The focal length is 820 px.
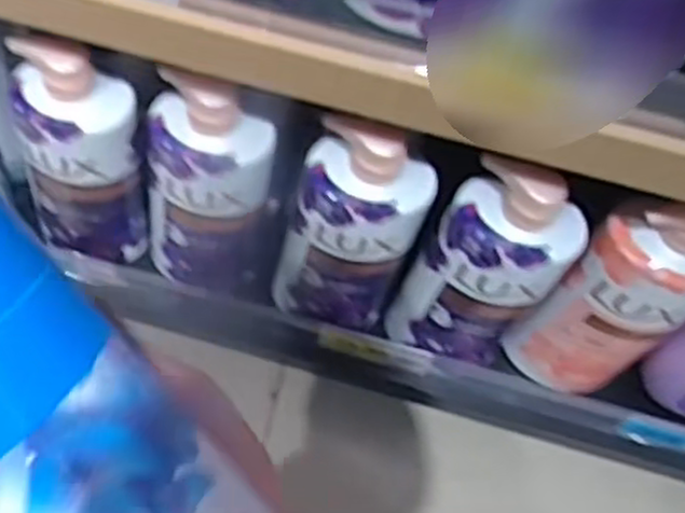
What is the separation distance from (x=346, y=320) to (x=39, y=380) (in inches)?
21.83

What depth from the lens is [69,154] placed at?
1.919ft

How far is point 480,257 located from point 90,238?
33.7 cm

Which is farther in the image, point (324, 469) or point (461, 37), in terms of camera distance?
point (324, 469)

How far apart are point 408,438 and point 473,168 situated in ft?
1.013

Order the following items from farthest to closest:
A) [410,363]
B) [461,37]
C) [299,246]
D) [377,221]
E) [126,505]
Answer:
1. [410,363]
2. [299,246]
3. [377,221]
4. [461,37]
5. [126,505]

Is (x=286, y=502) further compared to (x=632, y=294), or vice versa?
(x=286, y=502)

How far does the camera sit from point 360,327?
750mm

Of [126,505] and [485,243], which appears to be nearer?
[126,505]

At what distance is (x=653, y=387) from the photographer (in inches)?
29.89

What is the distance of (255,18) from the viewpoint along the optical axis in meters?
0.531

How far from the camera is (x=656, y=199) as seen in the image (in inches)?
22.44

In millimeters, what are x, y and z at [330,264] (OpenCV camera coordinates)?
(-10, 6, 650)

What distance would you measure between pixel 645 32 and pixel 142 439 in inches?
13.06

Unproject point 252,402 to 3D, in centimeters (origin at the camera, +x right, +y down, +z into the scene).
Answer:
(-8.7, 14.1, 78.8)

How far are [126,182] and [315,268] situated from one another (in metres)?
0.167

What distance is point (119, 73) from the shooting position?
584 mm

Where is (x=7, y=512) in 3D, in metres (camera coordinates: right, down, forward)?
(-0.070, 0.054, 0.166)

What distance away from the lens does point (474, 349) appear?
28.36 inches

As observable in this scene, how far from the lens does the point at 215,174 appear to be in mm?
576

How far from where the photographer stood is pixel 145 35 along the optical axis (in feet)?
1.717

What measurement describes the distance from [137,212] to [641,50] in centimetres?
43.1

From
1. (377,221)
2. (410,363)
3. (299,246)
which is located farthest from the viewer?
(410,363)
